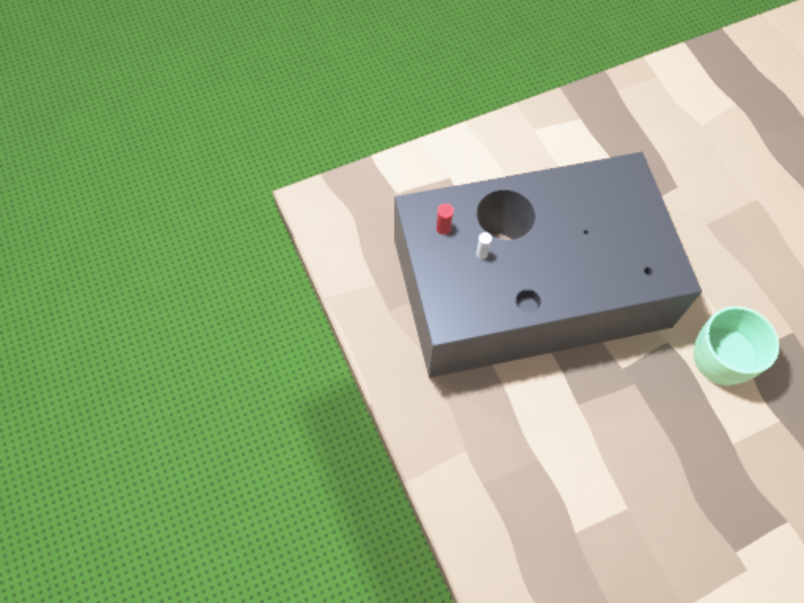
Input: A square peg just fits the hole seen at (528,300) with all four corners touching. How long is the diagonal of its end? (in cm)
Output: 1.9 cm
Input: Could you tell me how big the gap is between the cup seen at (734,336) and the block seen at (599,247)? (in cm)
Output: 1.7 cm
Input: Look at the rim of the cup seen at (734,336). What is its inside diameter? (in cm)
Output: 5.1 cm
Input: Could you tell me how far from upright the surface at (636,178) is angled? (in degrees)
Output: 90°
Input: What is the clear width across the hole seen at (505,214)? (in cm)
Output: 4.6 cm
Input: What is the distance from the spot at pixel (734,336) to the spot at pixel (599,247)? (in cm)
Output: 14.2 cm
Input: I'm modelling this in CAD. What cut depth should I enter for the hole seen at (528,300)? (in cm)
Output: 1.3 cm
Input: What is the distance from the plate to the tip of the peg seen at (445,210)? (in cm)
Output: 2.6 cm
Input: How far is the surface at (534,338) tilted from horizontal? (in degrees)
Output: 90°
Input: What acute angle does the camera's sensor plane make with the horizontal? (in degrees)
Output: 25°
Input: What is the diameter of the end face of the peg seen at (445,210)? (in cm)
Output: 1.2 cm
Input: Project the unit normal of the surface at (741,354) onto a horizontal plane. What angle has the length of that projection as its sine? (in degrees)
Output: 0°
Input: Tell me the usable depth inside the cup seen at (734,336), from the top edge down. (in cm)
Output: 3.2 cm
